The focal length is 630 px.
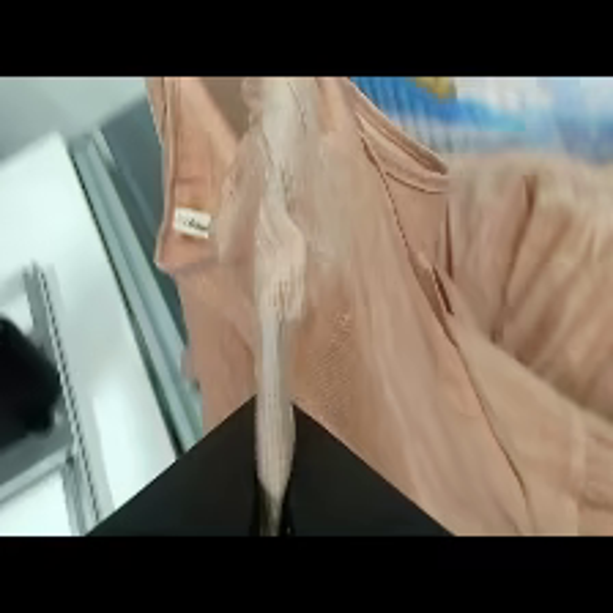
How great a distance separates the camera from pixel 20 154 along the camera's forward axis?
1076mm

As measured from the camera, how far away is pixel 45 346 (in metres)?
0.689

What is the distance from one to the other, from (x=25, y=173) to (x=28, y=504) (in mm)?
641

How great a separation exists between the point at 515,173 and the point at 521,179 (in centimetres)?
1.1

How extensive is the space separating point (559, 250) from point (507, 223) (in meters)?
0.044

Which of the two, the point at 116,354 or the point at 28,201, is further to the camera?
the point at 28,201

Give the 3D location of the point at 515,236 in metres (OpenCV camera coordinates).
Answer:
(0.186, -0.077, 0.468)

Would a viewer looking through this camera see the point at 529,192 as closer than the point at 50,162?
Yes

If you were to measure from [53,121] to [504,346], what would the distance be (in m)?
0.940

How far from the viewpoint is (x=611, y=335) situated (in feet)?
1.408

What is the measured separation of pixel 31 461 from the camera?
0.582 m

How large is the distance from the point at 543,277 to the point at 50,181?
76.8cm

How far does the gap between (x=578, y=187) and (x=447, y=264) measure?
10.9 cm

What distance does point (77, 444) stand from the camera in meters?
0.582

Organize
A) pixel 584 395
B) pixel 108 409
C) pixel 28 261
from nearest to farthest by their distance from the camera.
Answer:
pixel 584 395 < pixel 108 409 < pixel 28 261

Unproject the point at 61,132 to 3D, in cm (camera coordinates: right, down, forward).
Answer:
(-35.4, -35.9, 108.7)

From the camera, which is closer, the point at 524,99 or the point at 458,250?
the point at 458,250

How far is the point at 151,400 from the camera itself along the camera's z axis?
1.952ft

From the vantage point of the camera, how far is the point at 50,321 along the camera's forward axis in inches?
28.36

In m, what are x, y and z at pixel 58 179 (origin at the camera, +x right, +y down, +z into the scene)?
(-0.317, -0.246, 0.962)

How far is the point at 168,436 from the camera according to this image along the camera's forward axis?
22.07 inches

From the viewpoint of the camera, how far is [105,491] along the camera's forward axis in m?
0.544

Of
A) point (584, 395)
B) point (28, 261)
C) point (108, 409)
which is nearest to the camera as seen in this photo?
point (584, 395)
